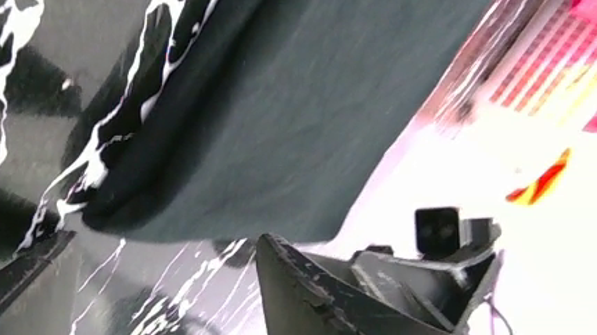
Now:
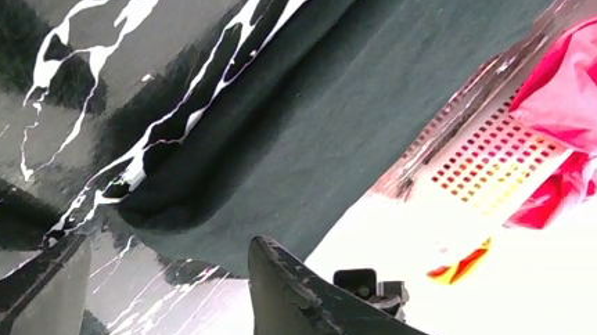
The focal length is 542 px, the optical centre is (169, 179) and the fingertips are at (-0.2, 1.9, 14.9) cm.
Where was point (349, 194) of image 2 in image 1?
[382, 137]
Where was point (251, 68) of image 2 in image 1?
[197, 44]
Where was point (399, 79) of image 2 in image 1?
[399, 11]
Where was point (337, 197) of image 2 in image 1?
[366, 143]
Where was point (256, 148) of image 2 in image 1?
[209, 125]
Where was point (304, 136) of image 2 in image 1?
[290, 96]
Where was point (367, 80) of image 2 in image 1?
[353, 23]
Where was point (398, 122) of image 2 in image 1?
[417, 53]
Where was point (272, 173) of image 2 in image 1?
[265, 140]
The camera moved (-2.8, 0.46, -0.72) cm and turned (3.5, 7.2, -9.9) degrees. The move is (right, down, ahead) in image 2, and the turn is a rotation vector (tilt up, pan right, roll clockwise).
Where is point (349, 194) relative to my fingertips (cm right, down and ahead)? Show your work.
Match in image 1: (382, 137)
Lens distortion: small
Without the rotation = (382, 137) rotated by (-3.5, -7.2, 9.9) degrees = (308, 201)
Shift in x = 308 - 349 = -41 px
Pixels from centre = 308 - 169 = 139 px
Depth = (focal length * move right - pixels from centre * move ahead) / shift = (542 * (-2.8) - 139 * (-0.72)) / (-41) = (-1517.6 - (-100.08)) / (-41) = -1417.52 / (-41) = 34.6 cm
Right of the camera = (x - centre x) * depth / focal length = (349 - 169) * 34.6 / 542 = 11.5 cm
Down from the camera = (y - centre y) * depth / focal length = (194 - 179) * 34.6 / 542 = 1.0 cm
From the fingertips = (right, down, depth) - fingertips = (11.5, 1.0, 34.6) - (-0.2, 1.9, 14.9) = (11.7, -0.9, 19.7) cm
If I closed now, would that point be between the fingertips? no
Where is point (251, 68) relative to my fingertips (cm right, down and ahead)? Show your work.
Match in image 1: (197, 44)
Lens distortion: small
Without the rotation = (197, 44) rotated by (-3.5, -7.2, 9.9) degrees = (149, 80)
Shift in x = 149 - 251 = -102 px
Pixels from centre = 149 - 169 = -20 px
Depth = (focal length * move right - pixels from centre * move ahead) / shift = (542 * (-2.8) - (-20) * (-0.72)) / (-102) = (-1517.6 - 14.4) / (-102) = -1532 / (-102) = 15.0 cm
Right of the camera = (x - centre x) * depth / focal length = (251 - 169) * 15.0 / 542 = 2.3 cm
Down from the camera = (y - centre y) * depth / focal length = (68 - 179) * 15.0 / 542 = -3.1 cm
From the fingertips = (right, down, depth) - fingertips = (2.3, -3.1, 15.0) - (-0.2, 1.9, 14.9) = (2.5, -5.0, 0.1) cm
If I closed now, would that point be between the fingertips? no
